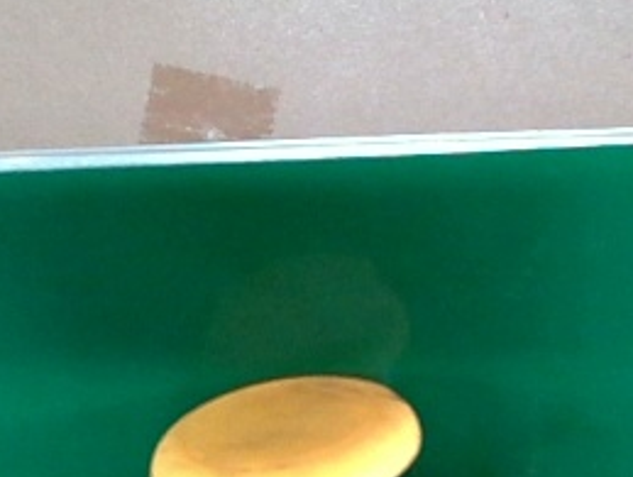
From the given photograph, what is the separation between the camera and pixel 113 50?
217 millimetres

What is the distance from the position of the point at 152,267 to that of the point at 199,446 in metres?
0.029

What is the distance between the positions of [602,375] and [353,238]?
4.6 cm

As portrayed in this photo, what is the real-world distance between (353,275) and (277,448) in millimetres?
30

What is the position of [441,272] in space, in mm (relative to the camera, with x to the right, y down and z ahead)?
(20, 5, 148)

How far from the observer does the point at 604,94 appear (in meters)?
0.211

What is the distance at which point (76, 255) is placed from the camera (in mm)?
151

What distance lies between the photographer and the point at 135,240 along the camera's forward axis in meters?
0.150

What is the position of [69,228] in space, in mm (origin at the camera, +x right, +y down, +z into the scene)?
(-38, -2, 150)

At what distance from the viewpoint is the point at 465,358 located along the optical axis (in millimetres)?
150

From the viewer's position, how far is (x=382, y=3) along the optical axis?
0.694ft

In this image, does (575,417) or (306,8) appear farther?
(306,8)

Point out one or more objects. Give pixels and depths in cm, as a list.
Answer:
- orange-yellow button [287,448]: 13.6 cm

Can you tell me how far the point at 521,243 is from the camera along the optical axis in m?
0.147

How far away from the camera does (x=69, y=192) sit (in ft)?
0.489

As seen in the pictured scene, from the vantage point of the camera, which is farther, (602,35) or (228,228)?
(602,35)

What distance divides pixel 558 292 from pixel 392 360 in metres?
0.028
